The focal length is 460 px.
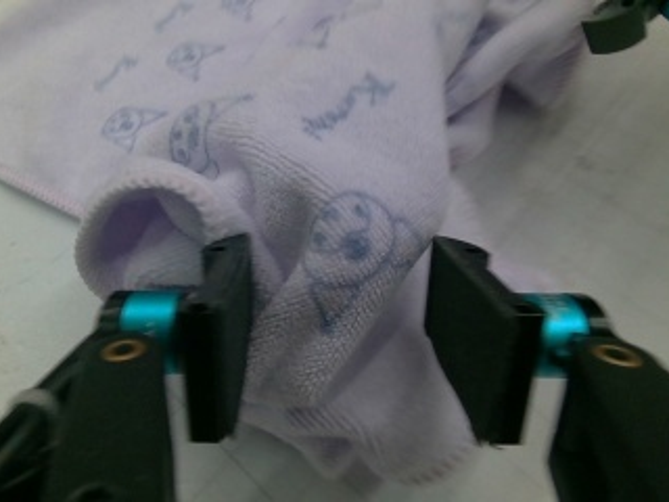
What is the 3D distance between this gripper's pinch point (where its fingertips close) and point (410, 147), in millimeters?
38

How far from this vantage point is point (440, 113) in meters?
0.130

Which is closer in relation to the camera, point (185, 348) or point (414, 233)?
point (185, 348)

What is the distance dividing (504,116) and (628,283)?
3.66 inches

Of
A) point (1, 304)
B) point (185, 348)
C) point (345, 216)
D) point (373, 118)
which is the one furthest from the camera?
point (1, 304)

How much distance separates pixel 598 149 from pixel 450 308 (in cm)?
16.7

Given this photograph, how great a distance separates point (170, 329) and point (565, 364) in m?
0.065

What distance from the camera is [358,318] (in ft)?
0.319

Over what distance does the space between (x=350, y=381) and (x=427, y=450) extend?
25 millimetres

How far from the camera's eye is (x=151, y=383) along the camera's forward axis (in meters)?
0.060

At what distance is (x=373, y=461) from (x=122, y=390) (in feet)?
0.231

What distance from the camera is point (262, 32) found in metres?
0.247

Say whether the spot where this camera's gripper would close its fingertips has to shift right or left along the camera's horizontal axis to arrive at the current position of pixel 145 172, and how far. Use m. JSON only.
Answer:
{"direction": "left", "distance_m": 0.041}

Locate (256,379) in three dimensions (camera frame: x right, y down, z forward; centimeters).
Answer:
(-1.8, 2.9, 10.0)

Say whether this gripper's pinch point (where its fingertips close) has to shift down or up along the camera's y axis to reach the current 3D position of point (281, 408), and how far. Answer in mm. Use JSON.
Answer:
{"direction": "down", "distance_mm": 30}

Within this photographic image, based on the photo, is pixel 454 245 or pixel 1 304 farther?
pixel 1 304

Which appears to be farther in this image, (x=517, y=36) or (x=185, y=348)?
(x=517, y=36)

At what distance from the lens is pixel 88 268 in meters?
0.117

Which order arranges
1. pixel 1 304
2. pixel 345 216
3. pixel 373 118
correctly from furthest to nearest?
1. pixel 1 304
2. pixel 373 118
3. pixel 345 216

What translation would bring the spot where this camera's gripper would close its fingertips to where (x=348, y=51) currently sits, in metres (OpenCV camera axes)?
(0.004, -0.065, 0.017)

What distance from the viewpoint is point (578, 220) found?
0.197 metres

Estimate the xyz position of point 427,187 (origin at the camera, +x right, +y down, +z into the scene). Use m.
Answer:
(0.022, -0.015, 0.110)

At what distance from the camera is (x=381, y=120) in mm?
116

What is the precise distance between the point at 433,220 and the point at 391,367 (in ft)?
0.123

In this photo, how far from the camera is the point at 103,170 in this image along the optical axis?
7.64 inches

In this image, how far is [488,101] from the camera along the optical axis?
0.646 ft

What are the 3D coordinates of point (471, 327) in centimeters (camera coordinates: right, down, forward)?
(2.5, 1.4, 8.7)
